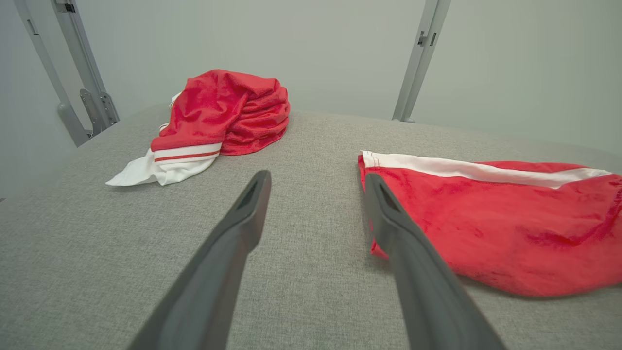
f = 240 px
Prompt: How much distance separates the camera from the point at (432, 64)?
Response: 67.2 centimeters from the camera.

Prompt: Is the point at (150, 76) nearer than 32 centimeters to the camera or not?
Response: Nope

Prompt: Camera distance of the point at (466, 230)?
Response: It's roughly 20.7 centimeters from the lens.

